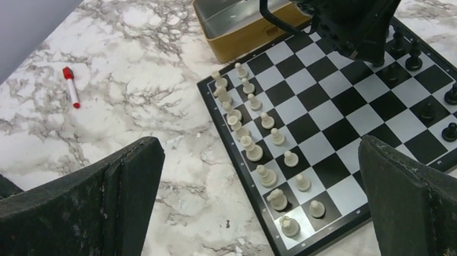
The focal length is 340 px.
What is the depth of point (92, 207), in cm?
9.2
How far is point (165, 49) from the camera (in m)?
0.585
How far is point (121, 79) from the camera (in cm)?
57.5
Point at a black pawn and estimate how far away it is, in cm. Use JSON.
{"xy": [451, 133], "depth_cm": 34.9}
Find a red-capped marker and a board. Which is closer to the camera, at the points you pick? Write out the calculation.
Red-capped marker: pixel (68, 74), depth ≈ 60.6 cm
Board: pixel (332, 100), depth ≈ 41.9 cm
Comparison: 41.9 < 60.6
Answer: board
